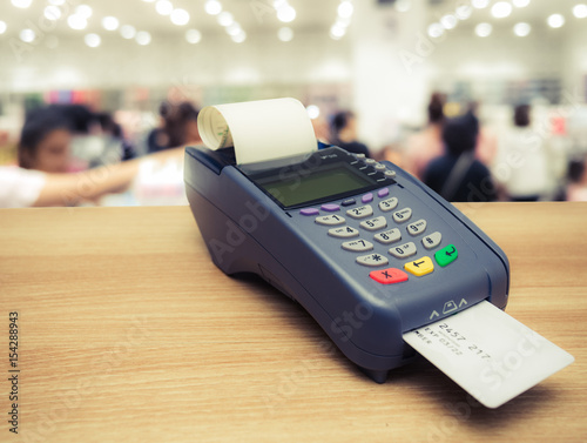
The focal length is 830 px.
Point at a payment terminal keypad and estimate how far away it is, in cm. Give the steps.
Pixel: (385, 235)
Edges: (304, 208), (449, 264)
Span in pixels = sqrt((449 - 304)^2 + (264 - 208)^2) = 155 px
Actual span ≈ 6.7 cm
Distance from the camera = focal length * actual span / span in pixels = 830 * 6.7 / 155 = 35.9 cm
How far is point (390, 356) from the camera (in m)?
0.325
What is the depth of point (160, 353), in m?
0.349
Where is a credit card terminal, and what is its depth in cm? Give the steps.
Pixel: (346, 245)
Edges: (184, 179), (504, 306)
Span in pixels = sqrt((504 - 184)^2 + (306 - 179)^2) = 344 px
Actual span ≈ 15.0 cm
Distance from the camera = focal length * actual span / span in pixels = 830 * 15.0 / 344 = 36.2 cm
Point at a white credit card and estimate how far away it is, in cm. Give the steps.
Pixel: (488, 353)
Edges: (404, 334), (572, 362)
Span in pixels = sqrt((572 - 404)^2 + (362 - 334)^2) = 170 px
Actual span ≈ 6.6 cm
Distance from the camera = focal length * actual span / span in pixels = 830 * 6.6 / 170 = 32.2 cm
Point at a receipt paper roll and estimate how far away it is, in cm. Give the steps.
Pixel: (258, 129)
Edges: (198, 126), (314, 133)
Span in pixels = sqrt((314 - 198)^2 + (133 - 126)^2) = 116 px
Actual span ≈ 5.8 cm
Distance from the camera = focal length * actual span / span in pixels = 830 * 5.8 / 116 = 41.5 cm
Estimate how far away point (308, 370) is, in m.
0.337
